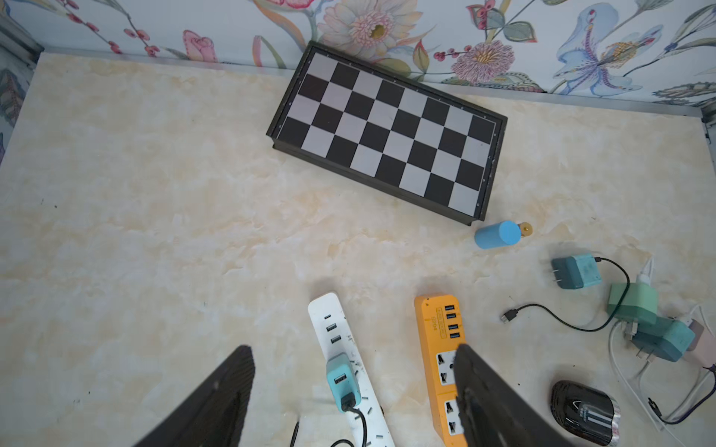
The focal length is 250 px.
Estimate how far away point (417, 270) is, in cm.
35.5
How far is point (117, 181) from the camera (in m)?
0.353
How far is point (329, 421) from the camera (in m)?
0.310
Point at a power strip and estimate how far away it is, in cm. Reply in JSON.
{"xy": [329, 320], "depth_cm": 31.0}
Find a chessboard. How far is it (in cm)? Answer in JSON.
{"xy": [374, 126], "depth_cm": 35.5}
